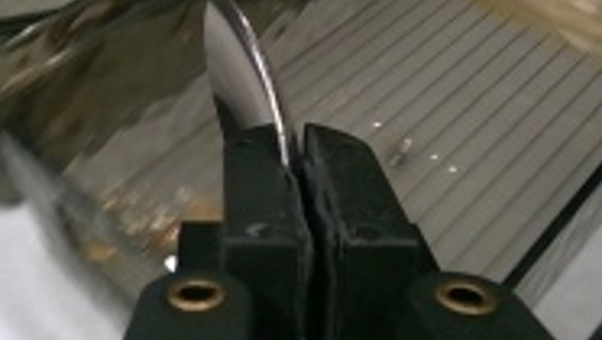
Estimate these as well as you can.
point (487, 8) depth value: 36.8 centimeters
camera-to-point (231, 309) distance: 6.7 centimeters
shallower of point (487, 250) and point (438, 318): point (438, 318)
